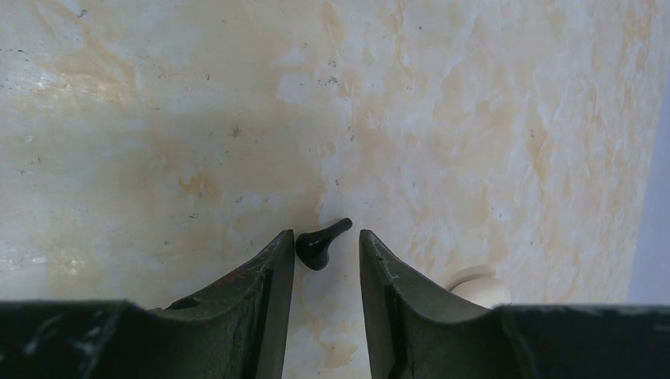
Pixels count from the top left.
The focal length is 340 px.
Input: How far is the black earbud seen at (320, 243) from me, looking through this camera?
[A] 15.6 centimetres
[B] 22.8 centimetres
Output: A
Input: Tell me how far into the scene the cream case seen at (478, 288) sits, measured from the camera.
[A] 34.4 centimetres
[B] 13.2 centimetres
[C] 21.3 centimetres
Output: C
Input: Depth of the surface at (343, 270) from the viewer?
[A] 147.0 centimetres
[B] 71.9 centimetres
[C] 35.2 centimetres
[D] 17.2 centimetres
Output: D
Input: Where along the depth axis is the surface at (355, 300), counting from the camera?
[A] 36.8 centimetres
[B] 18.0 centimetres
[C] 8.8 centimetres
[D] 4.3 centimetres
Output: B
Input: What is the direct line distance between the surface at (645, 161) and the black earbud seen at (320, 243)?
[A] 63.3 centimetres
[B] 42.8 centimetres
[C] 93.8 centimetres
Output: B
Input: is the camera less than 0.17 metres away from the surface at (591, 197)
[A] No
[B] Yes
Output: A
